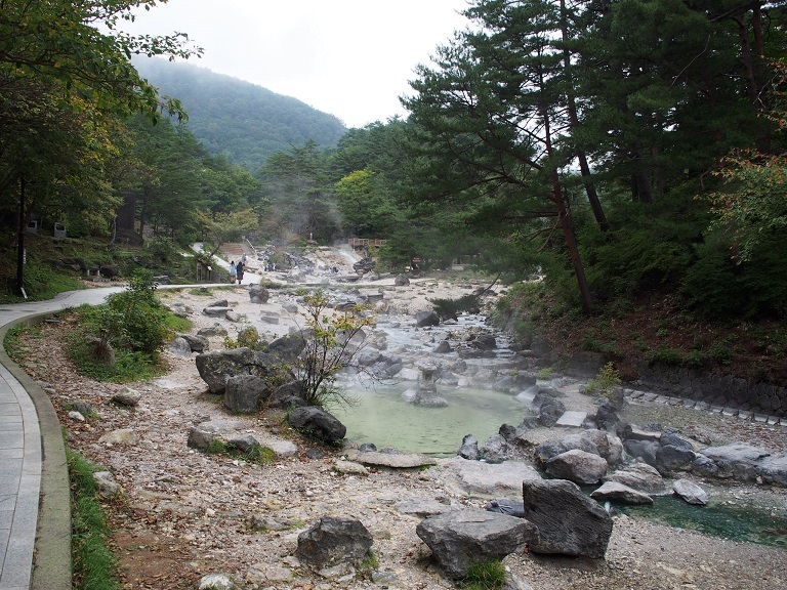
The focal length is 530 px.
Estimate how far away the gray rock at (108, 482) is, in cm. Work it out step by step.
Edge pixels: (96, 485), (119, 485)
Physical span ~ 21.8 cm
Apparent span = 119 - 96 = 23 px
Depth = focal length * physical span / apparent span = 530 * 21.8 / 23 = 502.3 cm
